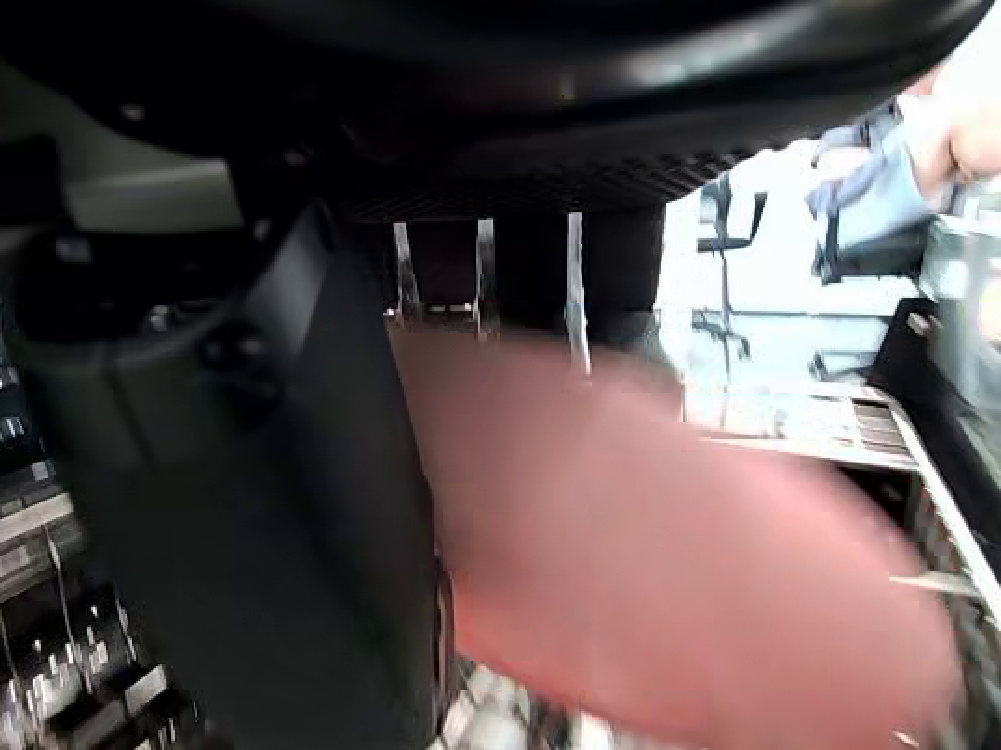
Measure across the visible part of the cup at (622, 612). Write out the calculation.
Real span: about 5.1 cm
Endpoints: (572, 708), (714, 442)
Apparent span = sqrt((714 - 572)^2 + (708 - 442)^2) = 302 px
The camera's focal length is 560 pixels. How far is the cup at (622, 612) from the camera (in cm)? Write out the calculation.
Depth = focal length * real span / apparent span = 560 * 5.1 / 302 = 9.5 cm
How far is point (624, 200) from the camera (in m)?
0.08
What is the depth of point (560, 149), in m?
0.06
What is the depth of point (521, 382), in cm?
8.8
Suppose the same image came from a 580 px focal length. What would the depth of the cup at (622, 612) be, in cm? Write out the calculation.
Depth = focal length * real span / apparent span = 580 * 5.1 / 302 = 9.8 cm
